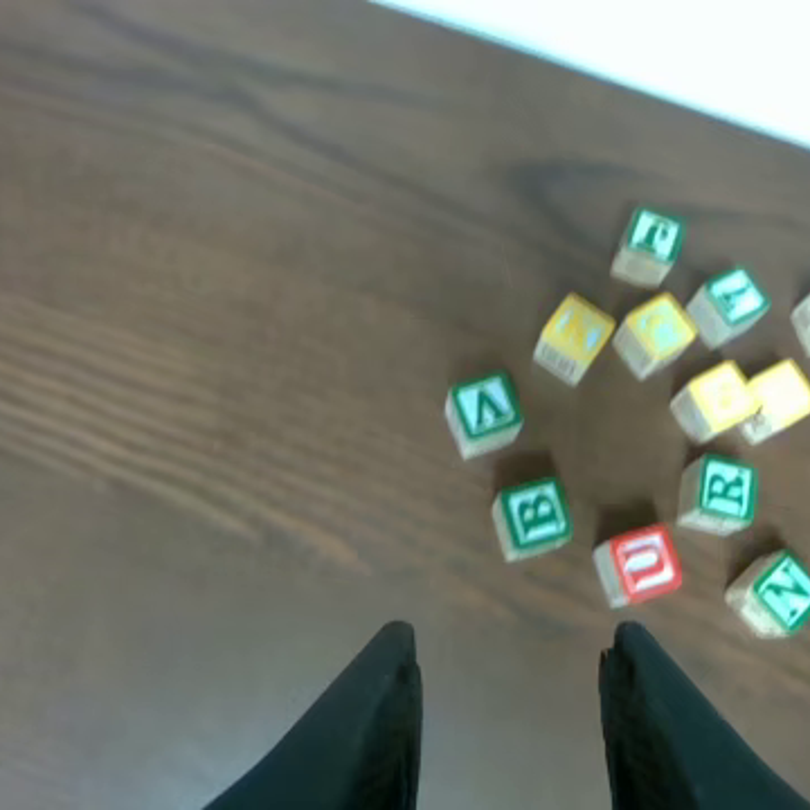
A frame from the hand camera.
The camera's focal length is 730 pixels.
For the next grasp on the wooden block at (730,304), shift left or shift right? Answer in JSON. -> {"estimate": "right"}
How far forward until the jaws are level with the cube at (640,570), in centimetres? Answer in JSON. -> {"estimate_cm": 20.8}
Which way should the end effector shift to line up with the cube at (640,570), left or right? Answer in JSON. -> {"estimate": "right"}
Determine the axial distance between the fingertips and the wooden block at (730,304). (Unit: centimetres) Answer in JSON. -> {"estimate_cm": 31.7}
